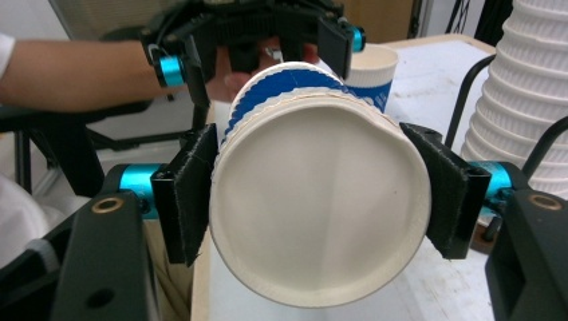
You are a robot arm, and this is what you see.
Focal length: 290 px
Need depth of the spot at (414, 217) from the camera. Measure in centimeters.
8.0
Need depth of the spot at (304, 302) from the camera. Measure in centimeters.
8.8
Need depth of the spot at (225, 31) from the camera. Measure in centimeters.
20.3
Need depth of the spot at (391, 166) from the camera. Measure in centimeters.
7.5
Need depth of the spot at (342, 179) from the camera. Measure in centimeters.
7.5
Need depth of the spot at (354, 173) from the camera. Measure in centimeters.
7.5
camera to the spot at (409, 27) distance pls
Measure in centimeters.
189.8
